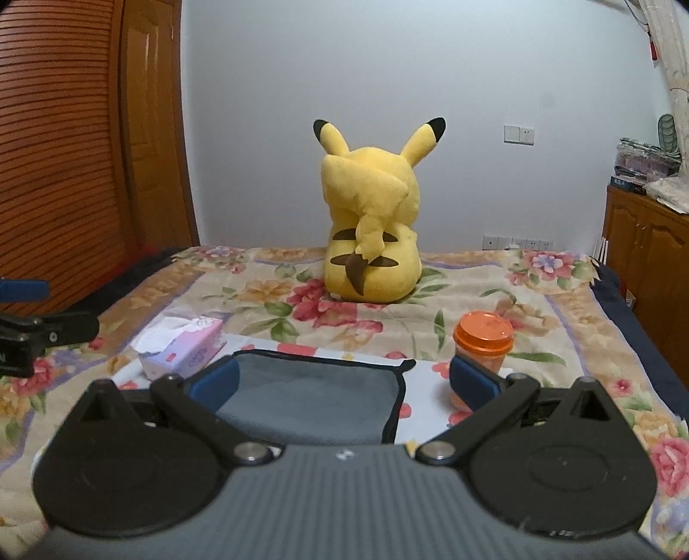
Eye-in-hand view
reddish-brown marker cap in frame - No.
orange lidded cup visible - Yes.
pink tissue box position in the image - x=185, y=349
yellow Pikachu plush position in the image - x=370, y=220
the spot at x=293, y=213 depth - 182 cm.
